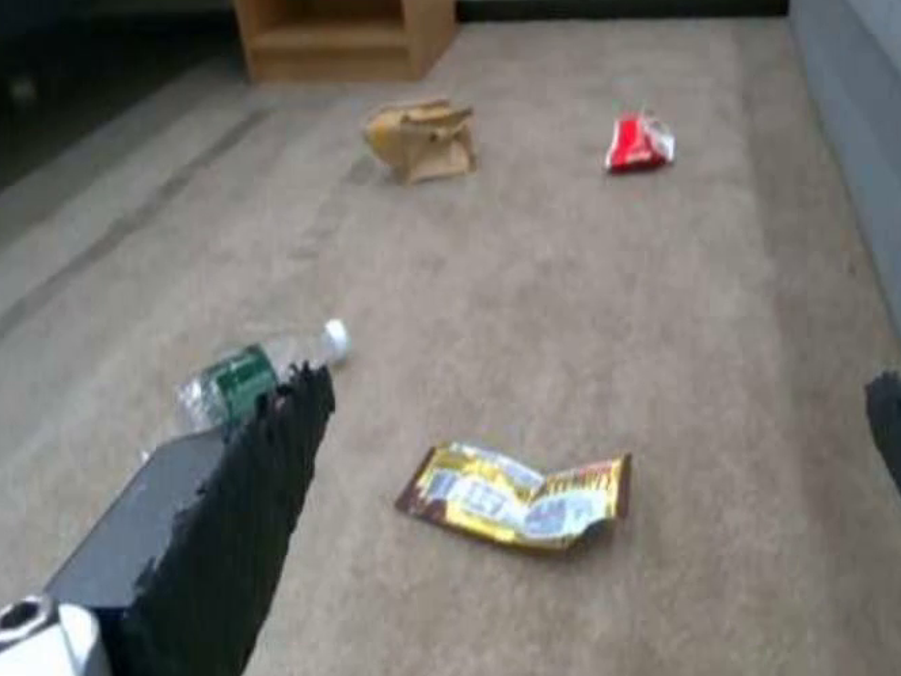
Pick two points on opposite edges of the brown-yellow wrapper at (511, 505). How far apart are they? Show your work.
Physical size: about 7.3 cm
Endpoints: (509, 546), (515, 461)
Apparent size = sqrt((515 - 509)^2 + (546 - 461)^2) = 85 px
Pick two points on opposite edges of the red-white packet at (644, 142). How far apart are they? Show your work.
Physical size: about 10.5 cm
Endpoints: (611, 142), (675, 142)
Apparent size = 675 - 611 = 64 px
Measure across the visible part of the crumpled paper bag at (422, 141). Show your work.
Physical size: about 16.5 cm
Endpoints: (371, 149), (472, 134)
Apparent size = sqrt((472 - 371)^2 + (149 - 134)^2) = 102 px
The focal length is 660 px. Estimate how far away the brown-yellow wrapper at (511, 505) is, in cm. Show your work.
Distance from the camera = focal length * physical size / apparent size = 660 * 7.3 / 85 = 56.7 cm
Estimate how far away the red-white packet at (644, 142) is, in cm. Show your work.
Distance from the camera = focal length * physical size / apparent size = 660 * 10.5 / 64 = 108.3 cm
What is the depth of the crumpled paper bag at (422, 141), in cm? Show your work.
Distance from the camera = focal length * physical size / apparent size = 660 * 16.5 / 102 = 106.8 cm
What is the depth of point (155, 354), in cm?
78.0
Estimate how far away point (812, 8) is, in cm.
127.9
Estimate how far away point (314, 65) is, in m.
1.48
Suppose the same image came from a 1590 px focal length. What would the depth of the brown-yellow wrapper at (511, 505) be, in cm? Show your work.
Distance from the camera = focal length * physical size / apparent size = 1590 * 7.3 / 85 = 136.6 cm
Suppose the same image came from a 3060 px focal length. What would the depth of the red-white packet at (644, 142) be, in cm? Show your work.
Distance from the camera = focal length * physical size / apparent size = 3060 * 10.5 / 64 = 502.0 cm
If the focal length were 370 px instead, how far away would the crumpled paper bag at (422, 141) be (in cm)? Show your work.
Distance from the camera = focal length * physical size / apparent size = 370 * 16.5 / 102 = 59.9 cm
